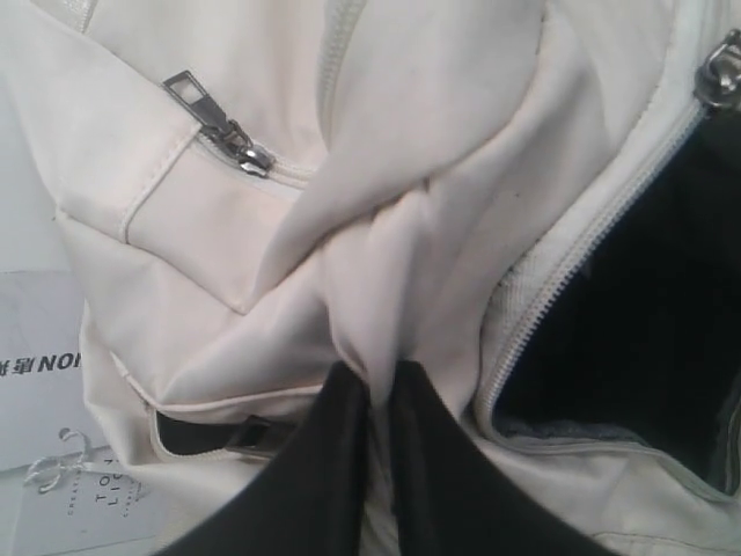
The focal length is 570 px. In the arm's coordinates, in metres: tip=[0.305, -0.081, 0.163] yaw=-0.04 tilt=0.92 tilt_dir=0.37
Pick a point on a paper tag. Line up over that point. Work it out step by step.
Paper tag: pixel (94, 510)
Spot straight below the gripper: (297, 384)
Offset right in the picture ≈ 0.011 m (as if seen from straight overhead; perspective puts the point's pixel left of the landing spot)
Offset up in the picture ≈ -0.074 m
Picture right, in the arm's axes = (cos(yaw), sin(yaw)) = (cos(-0.04), sin(-0.04)) = (0.999, -0.040)
Picture up, in the arm's axes = (-sin(yaw), cos(yaw)) = (0.040, 0.999)
Move = offset right × picture right + offset up × picture up = 0.011 × (0.999, -0.040) + (-0.074) × (0.040, 0.999) = (0.008, -0.074) m
New position = tip + move = (0.305, -0.081) + (0.008, -0.074) = (0.313, -0.155) m
Length of the move = √(0.008² + (-0.074)²) = 0.074 m
Lined up before moving (within 0.02 m)? 0.074 ≥ 0.02, so no
